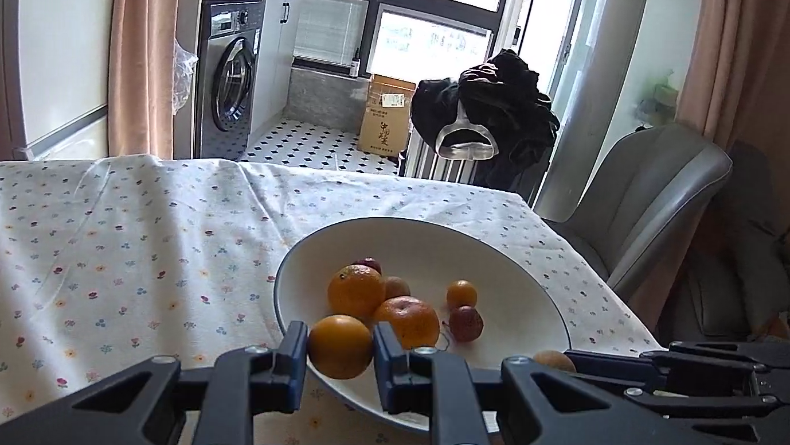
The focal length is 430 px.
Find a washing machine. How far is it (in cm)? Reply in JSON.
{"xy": [230, 24], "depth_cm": 160.2}
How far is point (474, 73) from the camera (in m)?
1.19
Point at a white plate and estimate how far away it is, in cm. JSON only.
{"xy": [523, 322], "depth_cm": 30.1}
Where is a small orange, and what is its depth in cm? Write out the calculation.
Pixel: (358, 289)
Edges: (327, 291), (384, 291)
Span in pixels = 384 - 327 = 57 px
Physical span ~ 3.8 cm
Depth = focal length * physical span / span in pixels = 430 * 3.8 / 57 = 28.7 cm
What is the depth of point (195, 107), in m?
1.55
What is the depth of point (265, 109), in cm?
240.7
